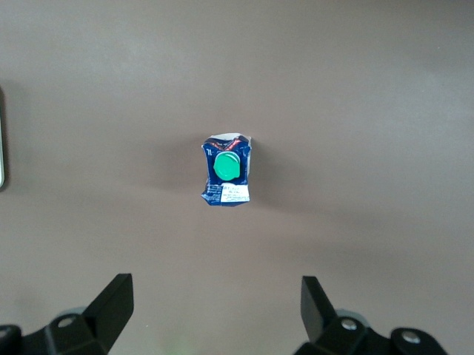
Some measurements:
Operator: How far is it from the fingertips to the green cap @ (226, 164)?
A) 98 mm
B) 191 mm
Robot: B)
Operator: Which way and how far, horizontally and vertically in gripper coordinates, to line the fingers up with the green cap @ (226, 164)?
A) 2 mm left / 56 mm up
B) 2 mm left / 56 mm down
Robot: A)
